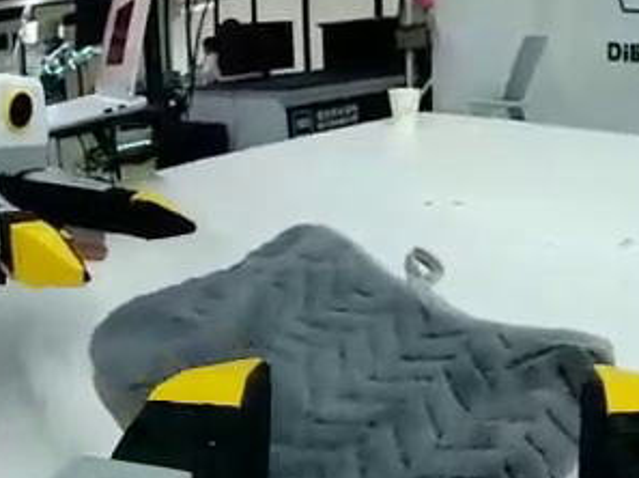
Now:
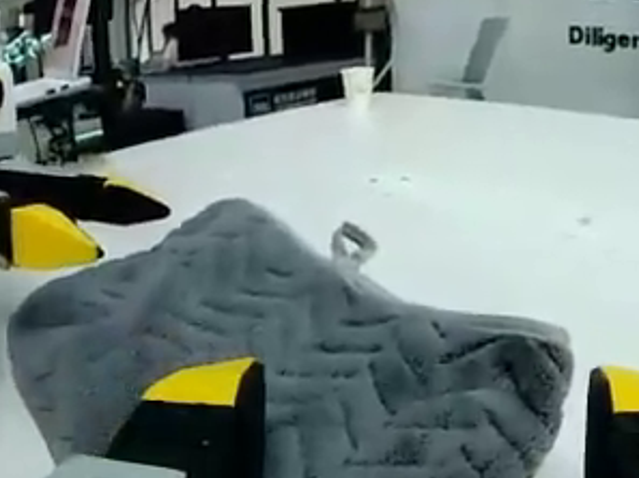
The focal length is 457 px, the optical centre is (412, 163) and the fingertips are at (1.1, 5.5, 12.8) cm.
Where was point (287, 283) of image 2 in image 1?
[370, 301]
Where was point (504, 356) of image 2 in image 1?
[559, 362]
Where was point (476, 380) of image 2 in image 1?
[536, 382]
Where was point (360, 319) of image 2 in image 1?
[436, 333]
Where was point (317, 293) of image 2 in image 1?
[398, 311]
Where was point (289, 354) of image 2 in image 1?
[378, 362]
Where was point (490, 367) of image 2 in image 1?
[547, 372]
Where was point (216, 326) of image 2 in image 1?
[311, 340]
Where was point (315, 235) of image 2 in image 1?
[388, 258]
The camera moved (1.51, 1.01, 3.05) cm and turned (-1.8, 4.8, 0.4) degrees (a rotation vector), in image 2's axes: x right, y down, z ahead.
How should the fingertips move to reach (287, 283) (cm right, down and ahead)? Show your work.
In image 1: (370, 301)
Lens distortion: too large to triangulate
Depth by eye ≈ 18.9 cm
Right of the camera ≈ -5.5 cm
Down from the camera ≈ 5.2 cm
Offset = (right, down, depth) - fingertips = (-5.5, 5.2, 18.9) - (1.1, 5.5, 12.8) = (-6.6, -0.3, 6.1) cm
Between the fingers? no
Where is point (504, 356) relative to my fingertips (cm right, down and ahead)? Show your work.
In image 1: (559, 362)
Lens distortion: too large to triangulate
Depth by eye ≈ 14.0 cm
Right of the camera ≈ 3.0 cm
Down from the camera ≈ 6.4 cm
Offset = (right, down, depth) - fingertips = (3.0, 6.4, 14.0) - (1.1, 5.5, 12.8) = (1.9, 0.9, 1.2) cm
Between the fingers? maybe
